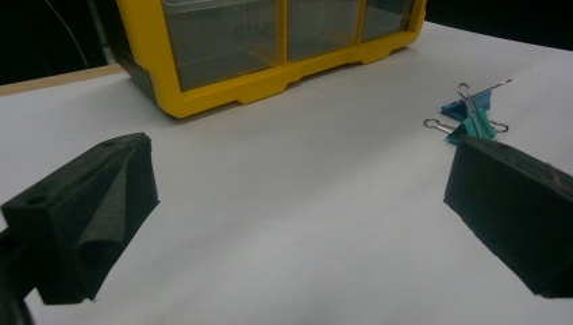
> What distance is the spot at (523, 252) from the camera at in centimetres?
6.3 centimetres
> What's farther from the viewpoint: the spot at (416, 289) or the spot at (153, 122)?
the spot at (153, 122)
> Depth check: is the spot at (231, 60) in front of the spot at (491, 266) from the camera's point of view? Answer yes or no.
no
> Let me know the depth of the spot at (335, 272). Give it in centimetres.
15.5 centimetres
